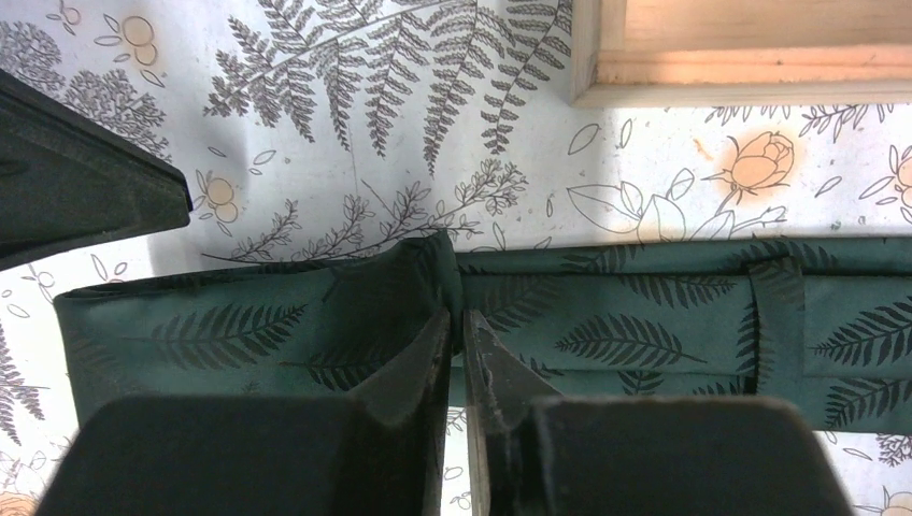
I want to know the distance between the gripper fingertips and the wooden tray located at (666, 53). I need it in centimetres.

around 9.3 centimetres

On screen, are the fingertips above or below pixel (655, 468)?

above

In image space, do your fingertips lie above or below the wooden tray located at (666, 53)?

below

